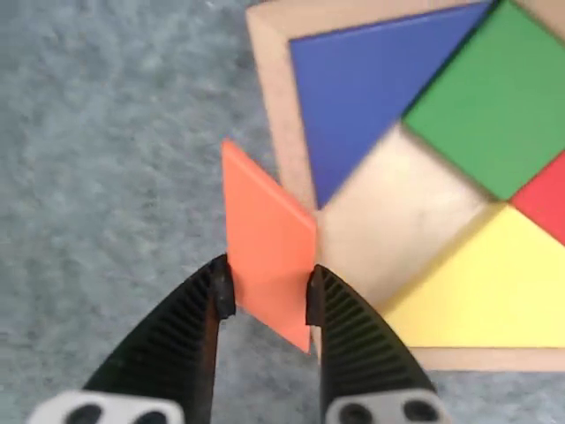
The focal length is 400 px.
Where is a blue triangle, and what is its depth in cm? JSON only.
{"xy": [352, 79], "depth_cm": 11.5}
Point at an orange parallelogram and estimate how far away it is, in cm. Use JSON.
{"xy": [269, 238], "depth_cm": 12.4}
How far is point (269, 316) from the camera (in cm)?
14.1
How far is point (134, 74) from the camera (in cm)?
13.0
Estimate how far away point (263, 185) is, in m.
0.116
